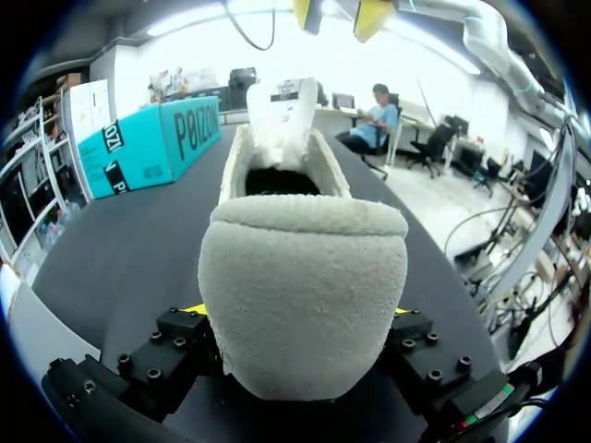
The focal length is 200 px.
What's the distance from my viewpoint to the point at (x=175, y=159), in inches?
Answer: approx. 12.3 inches
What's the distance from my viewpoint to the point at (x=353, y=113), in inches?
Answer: approx. 80.8 inches
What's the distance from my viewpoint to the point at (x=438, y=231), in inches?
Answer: approx. 57.8 inches
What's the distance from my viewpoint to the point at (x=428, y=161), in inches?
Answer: approx. 106.4 inches
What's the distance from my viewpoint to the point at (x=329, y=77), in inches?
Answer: approx. 92.9 inches
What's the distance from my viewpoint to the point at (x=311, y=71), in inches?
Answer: approx. 90.1 inches
